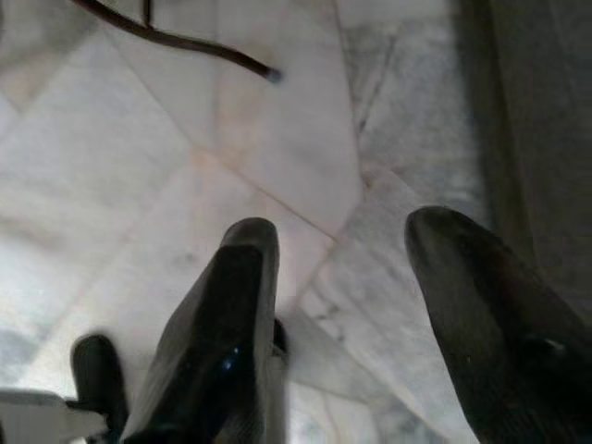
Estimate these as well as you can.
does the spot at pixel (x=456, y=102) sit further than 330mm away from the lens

yes

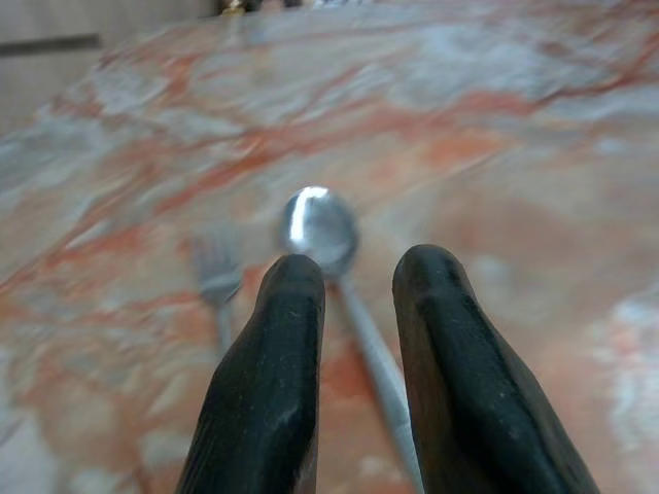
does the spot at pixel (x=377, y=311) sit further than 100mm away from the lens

yes

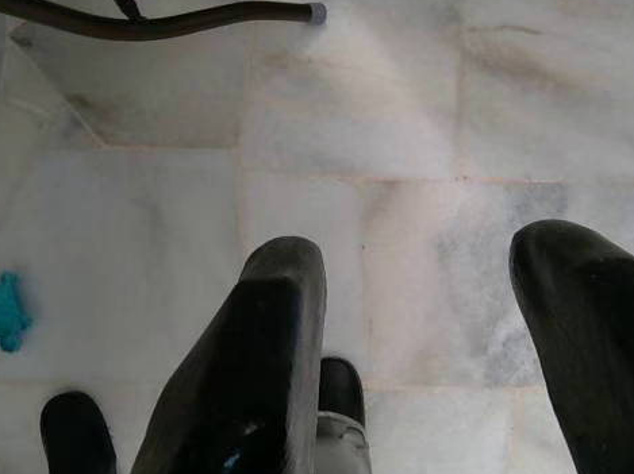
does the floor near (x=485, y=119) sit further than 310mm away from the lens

yes

